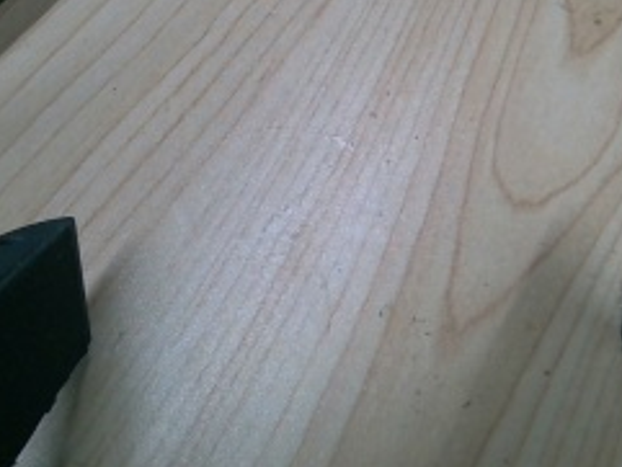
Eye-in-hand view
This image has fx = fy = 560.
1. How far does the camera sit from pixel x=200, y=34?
about 14.5 cm
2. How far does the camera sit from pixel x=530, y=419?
about 10.9 cm
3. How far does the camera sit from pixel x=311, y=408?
about 10.9 cm
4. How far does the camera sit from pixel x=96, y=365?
about 11.1 cm
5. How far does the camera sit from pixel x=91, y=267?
about 11.9 cm
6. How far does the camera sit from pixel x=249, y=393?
about 10.9 cm
